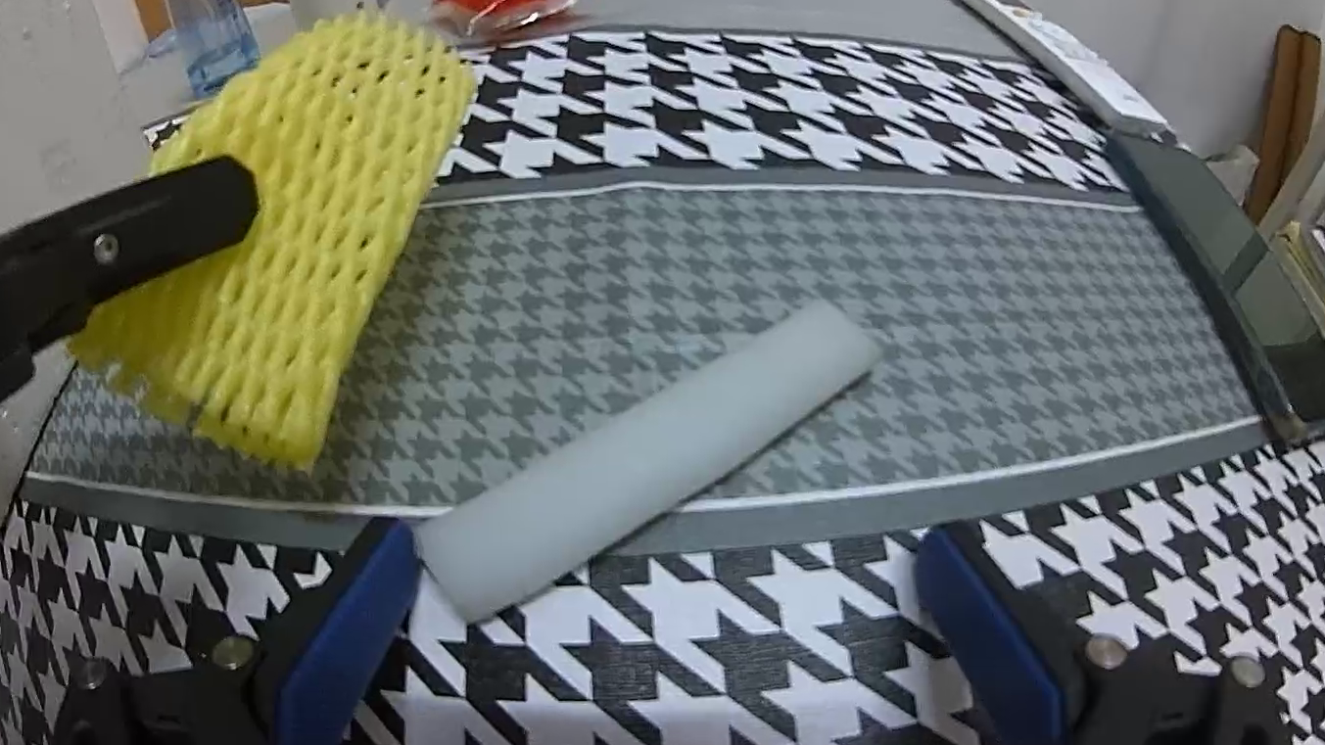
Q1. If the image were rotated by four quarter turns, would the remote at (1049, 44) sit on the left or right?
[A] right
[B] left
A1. A

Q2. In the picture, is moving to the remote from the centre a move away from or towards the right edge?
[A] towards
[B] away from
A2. A

